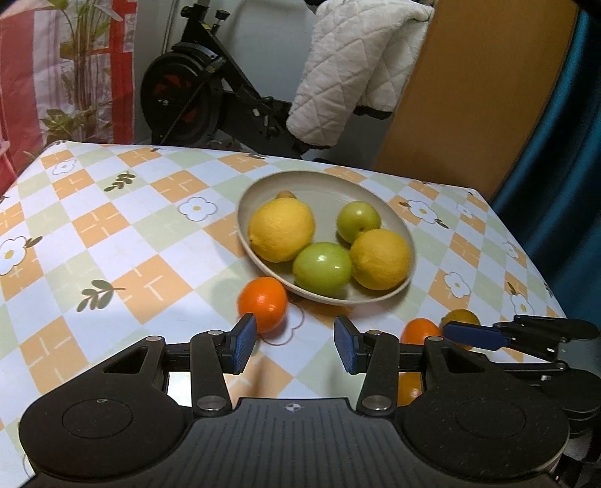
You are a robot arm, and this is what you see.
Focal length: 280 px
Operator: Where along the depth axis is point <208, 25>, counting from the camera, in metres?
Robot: 0.776 metres
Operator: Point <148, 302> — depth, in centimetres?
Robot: 20.8 centimetres
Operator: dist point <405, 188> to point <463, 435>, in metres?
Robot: 0.457 metres
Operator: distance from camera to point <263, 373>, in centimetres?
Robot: 19.4 centimetres
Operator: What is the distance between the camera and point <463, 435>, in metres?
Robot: 0.041 metres
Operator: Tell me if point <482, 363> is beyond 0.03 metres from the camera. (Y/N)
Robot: Y
